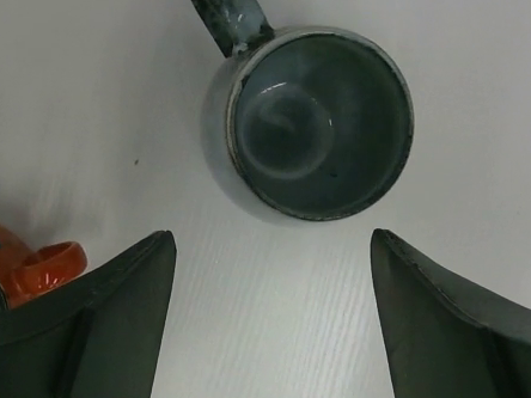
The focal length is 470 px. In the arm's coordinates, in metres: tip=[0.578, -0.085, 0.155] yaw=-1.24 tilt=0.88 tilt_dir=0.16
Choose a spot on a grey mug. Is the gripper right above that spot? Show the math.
Grey mug: pixel (316, 123)
Where the gripper would land: (230, 214)
Offset right in the picture ~ 0.047 m
Offset up in the picture ~ 0.051 m
Picture right, in the arm's axes = (cos(yaw), sin(yaw)) = (cos(-1.24), sin(-1.24)) = (0.325, -0.946)
Picture up, in the arm's axes = (-sin(yaw), cos(yaw)) = (0.946, 0.325)
Move = offset right * picture right + offset up * picture up = 0.047 * (0.325, -0.946) + 0.051 * (0.946, 0.325) = (0.064, -0.028) m
Target = tip + move = (0.578, -0.085) + (0.064, -0.028) = (0.642, -0.113) m
Length of the move = sqrt(0.064**2 + (-0.028)**2) = 0.070 m
Lined up (within 0.02 m)? 0.070 >= 0.02, so no
